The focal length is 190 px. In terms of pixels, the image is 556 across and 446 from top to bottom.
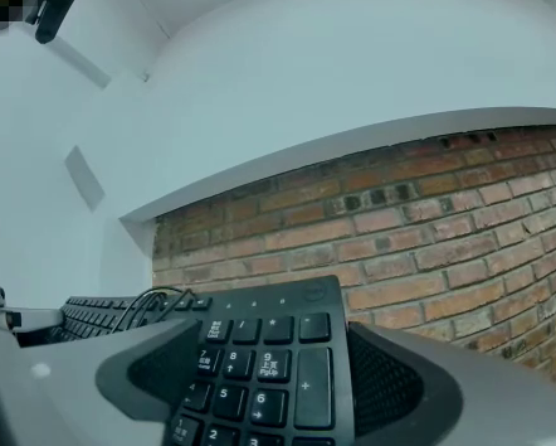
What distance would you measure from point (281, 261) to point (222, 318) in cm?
39.3

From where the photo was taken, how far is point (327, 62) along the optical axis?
40.9 cm

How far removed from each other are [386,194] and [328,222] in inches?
6.43

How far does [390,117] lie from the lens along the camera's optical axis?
0.34 m

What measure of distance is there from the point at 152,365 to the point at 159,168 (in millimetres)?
608

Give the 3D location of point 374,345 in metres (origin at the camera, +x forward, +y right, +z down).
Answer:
(0.061, 0.037, 0.047)

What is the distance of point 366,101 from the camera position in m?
0.36

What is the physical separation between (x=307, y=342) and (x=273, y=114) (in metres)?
0.47

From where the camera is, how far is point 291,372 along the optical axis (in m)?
0.07

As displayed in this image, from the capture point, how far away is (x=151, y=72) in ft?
2.45

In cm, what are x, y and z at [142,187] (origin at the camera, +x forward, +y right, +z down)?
(53.2, -43.2, -11.9)

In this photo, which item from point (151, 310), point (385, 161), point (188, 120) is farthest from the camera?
point (188, 120)

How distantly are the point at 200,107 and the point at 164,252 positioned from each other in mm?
513

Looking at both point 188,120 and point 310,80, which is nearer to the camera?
point 310,80

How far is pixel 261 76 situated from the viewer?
46.4 cm

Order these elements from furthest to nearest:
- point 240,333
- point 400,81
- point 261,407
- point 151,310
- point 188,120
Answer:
point 188,120
point 400,81
point 151,310
point 240,333
point 261,407

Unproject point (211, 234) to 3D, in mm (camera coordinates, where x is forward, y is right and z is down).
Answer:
(583, -209, 37)

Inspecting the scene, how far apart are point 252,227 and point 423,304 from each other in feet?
1.56

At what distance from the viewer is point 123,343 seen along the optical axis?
47 millimetres

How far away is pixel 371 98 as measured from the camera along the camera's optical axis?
13.97 inches

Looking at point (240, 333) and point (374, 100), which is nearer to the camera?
point (240, 333)

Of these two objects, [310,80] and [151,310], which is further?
[310,80]

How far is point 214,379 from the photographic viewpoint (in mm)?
74
